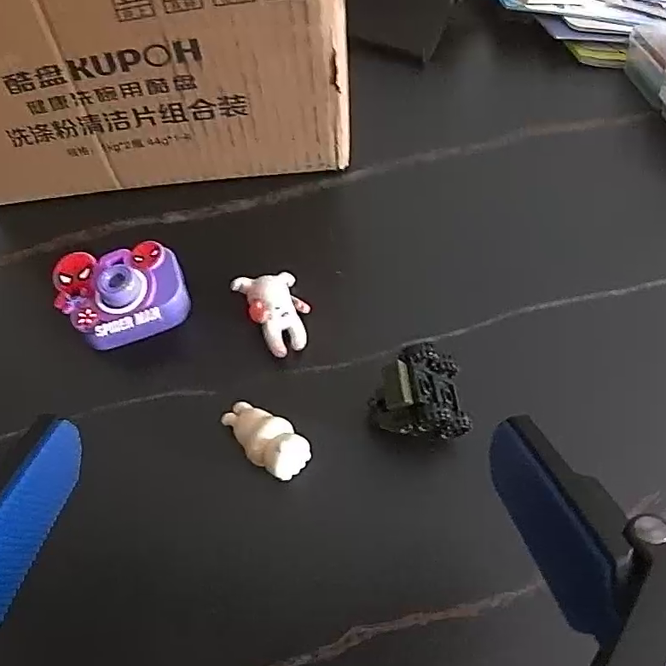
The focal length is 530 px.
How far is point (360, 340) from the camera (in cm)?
22.3
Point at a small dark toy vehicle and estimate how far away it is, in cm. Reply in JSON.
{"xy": [414, 400], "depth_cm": 17.1}
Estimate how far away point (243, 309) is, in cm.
24.0
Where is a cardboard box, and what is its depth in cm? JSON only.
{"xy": [153, 30], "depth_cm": 21.0}
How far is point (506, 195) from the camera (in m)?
0.263
